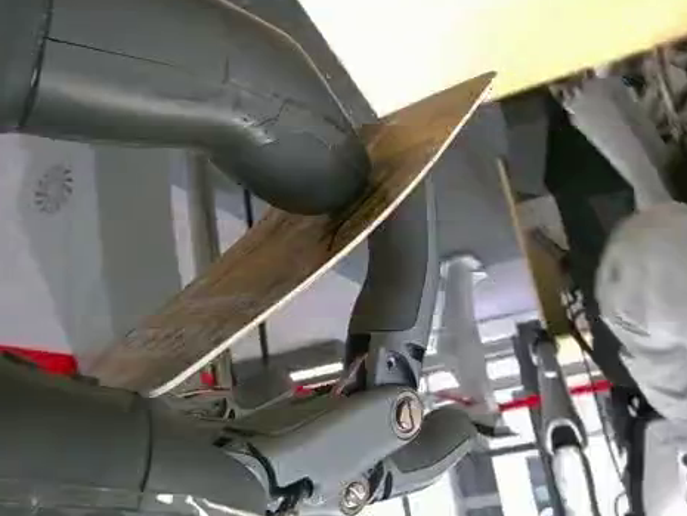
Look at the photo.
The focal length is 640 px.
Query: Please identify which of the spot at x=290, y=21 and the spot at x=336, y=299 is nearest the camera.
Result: spot at x=290, y=21
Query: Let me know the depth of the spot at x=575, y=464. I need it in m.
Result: 1.70
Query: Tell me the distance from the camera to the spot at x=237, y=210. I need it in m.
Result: 2.51
